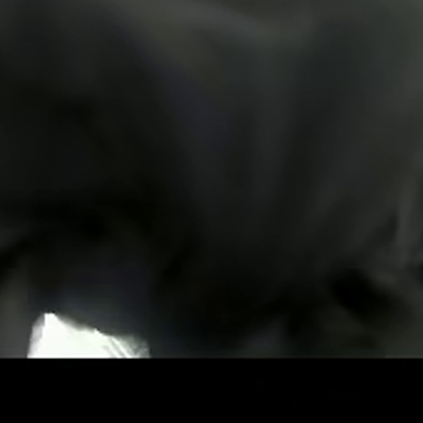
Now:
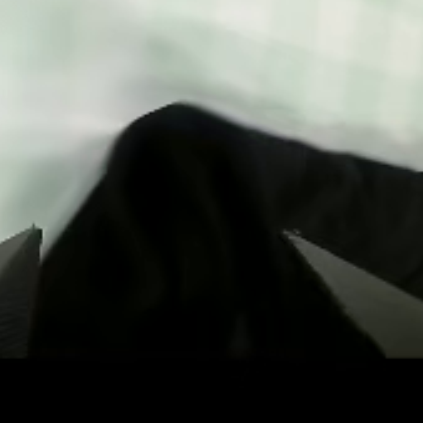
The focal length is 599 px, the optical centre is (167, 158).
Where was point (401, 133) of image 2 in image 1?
out of view
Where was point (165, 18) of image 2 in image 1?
out of view
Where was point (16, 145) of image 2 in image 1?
out of view
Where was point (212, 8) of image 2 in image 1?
out of view
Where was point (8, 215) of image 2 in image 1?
out of view
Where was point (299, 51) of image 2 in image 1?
out of view
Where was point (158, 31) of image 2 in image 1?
out of view
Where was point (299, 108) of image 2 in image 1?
out of view
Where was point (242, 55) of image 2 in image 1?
out of view
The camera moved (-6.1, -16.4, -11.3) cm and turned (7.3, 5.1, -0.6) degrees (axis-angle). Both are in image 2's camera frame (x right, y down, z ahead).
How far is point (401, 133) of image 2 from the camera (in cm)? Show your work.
Same point in image 1: out of view, so can't triangulate
Estimated depth ≈ 42.6 cm
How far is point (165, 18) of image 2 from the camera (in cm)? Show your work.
Same point in image 1: out of view, so can't triangulate
Estimated depth ≈ 28.9 cm
